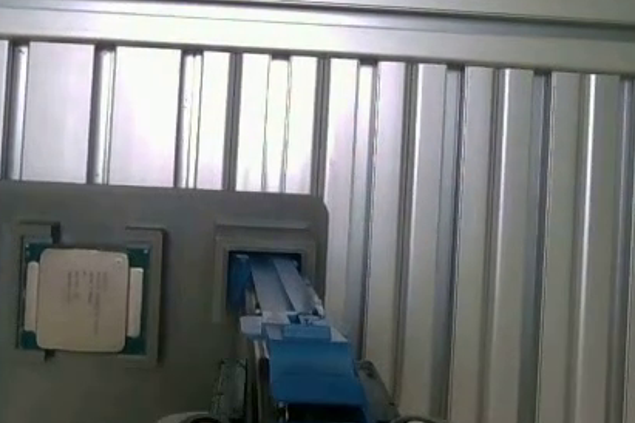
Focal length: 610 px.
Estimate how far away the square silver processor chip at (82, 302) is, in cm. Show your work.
Real size ≈ 4.2 cm
Endpoints: (82, 249), (82, 351)
Apparent size = 351 - 249 = 102 px
Distance from the camera = focal length × real size / apparent size = 610 × 4.2 / 102 = 25.1 cm
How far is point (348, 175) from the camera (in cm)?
27.4
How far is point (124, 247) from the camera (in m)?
0.254
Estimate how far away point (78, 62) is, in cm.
27.5
